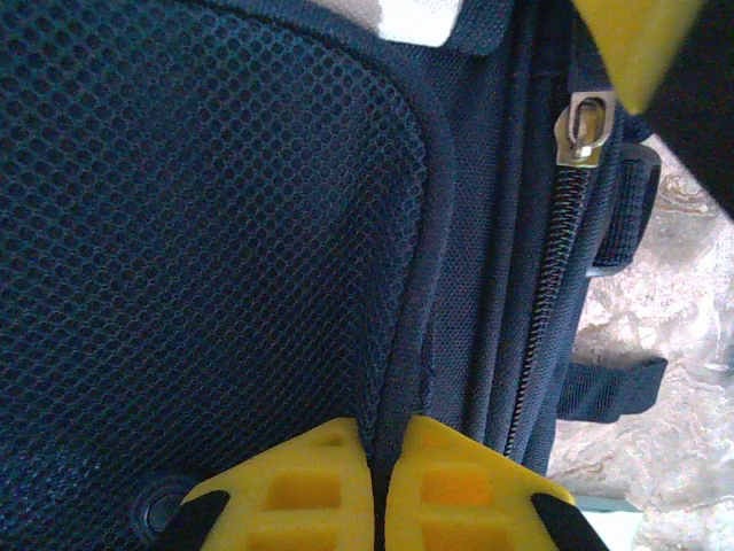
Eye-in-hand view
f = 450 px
Depth comparison of pixel (575,484) and pixel (148,464): the farther is pixel (575,484).
Pixel (688,385) sits deeper in the scene than pixel (604,338), by 0.044 m.
Pixel (406,467) has a depth from the camera of 0.070 m.
